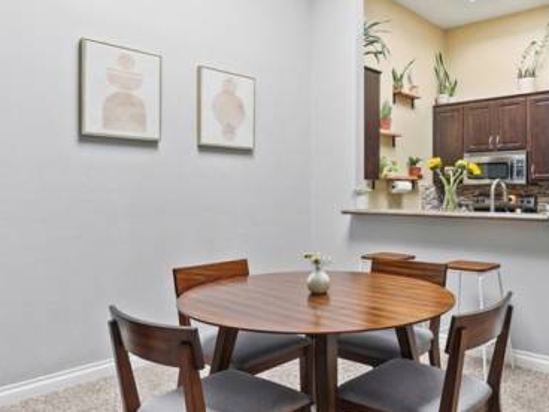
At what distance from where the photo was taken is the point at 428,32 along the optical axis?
5.93 m

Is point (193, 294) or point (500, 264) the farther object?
point (500, 264)

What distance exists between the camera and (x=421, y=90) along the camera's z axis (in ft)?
18.9

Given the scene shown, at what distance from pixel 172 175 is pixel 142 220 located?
0.36m

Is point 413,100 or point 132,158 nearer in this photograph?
point 132,158

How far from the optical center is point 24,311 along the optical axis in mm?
3059

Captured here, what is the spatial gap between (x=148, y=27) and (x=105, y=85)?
1.71 feet

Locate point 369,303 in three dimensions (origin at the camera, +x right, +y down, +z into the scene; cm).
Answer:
(39, 39, 200)

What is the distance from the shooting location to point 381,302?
2.02 metres

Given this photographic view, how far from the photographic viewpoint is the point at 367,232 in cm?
414

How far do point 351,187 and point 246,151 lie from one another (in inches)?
35.8

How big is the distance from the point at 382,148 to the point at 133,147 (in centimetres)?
278

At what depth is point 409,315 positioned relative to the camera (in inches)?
69.7

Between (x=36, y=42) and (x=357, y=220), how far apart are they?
2.54 m

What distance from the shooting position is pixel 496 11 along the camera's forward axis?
18.0 ft

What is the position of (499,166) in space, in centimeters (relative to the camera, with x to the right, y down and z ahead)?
(247, -43, 527)

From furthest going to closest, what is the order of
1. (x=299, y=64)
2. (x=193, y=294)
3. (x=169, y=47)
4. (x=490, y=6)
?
(x=490, y=6)
(x=299, y=64)
(x=169, y=47)
(x=193, y=294)

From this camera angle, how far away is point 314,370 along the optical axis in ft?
6.04

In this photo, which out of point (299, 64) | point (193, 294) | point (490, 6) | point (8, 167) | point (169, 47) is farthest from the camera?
point (490, 6)

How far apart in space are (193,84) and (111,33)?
24.3 inches

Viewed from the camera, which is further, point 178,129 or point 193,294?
point 178,129

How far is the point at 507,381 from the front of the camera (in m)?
2.98

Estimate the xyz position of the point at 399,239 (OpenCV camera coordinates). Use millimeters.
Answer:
(1004, 264, 3940)
